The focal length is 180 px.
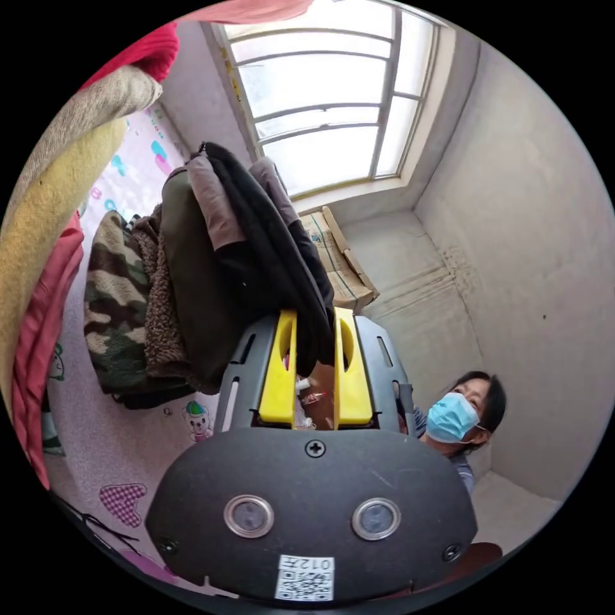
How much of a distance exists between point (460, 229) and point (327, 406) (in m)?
2.666

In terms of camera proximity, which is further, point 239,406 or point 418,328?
point 418,328

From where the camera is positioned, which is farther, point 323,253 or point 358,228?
point 358,228

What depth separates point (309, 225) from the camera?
178.9cm

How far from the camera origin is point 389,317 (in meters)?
2.194

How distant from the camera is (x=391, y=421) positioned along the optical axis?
0.191ft

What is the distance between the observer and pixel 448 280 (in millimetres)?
2214

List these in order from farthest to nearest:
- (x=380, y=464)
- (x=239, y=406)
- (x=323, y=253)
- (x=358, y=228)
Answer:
(x=358, y=228) → (x=323, y=253) → (x=239, y=406) → (x=380, y=464)

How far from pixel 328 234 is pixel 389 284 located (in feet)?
3.608

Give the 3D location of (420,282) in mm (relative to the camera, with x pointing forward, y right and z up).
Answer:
(2250, 1555, 422)

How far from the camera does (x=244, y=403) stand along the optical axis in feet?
0.211

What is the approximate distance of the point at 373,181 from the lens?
6.376 ft

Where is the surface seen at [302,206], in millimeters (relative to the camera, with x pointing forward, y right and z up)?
(1931, -102, 1254)

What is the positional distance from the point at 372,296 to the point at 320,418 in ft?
3.921

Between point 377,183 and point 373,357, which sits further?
point 377,183

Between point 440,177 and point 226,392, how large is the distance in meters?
2.974

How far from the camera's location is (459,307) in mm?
2115

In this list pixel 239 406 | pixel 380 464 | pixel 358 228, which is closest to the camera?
pixel 380 464

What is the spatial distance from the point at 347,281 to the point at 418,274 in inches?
54.06

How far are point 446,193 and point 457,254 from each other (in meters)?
0.850

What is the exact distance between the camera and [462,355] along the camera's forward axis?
6.506 feet

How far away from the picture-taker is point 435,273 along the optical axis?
2.253 meters

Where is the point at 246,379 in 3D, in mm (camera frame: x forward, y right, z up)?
(73, -28, -30)
